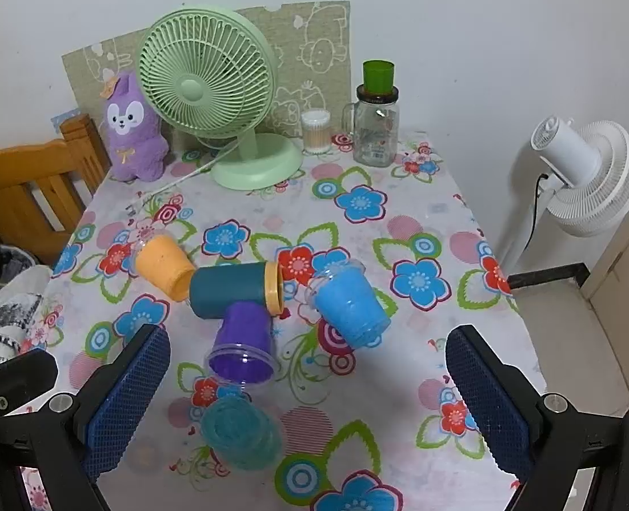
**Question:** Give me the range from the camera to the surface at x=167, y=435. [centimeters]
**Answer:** 32.5 cm.

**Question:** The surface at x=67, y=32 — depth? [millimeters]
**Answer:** 472 mm.

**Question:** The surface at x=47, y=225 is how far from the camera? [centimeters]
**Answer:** 81.3 cm.

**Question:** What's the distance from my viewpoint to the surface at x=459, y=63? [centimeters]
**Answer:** 60.6 cm.

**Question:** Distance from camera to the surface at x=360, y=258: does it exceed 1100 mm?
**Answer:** No.

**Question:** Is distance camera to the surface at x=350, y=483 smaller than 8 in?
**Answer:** No.

